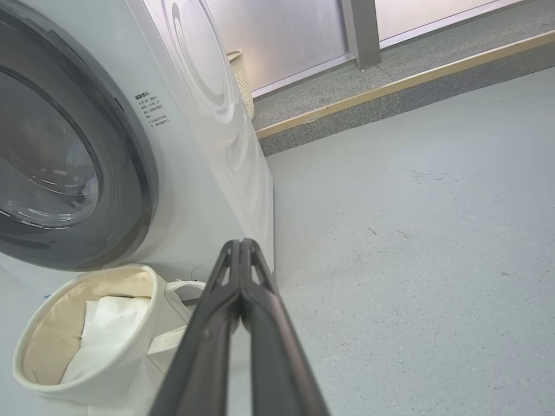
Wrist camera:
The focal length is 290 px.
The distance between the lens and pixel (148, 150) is 411 millimeters.
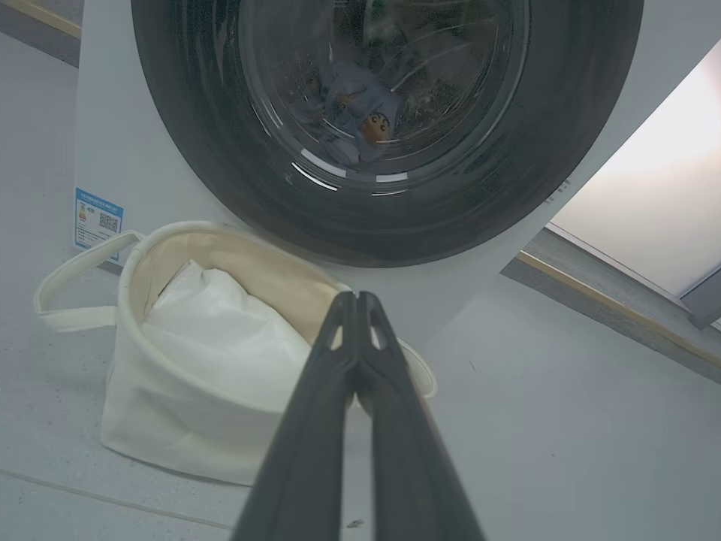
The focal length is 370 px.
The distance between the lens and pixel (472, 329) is 1004 millimeters.
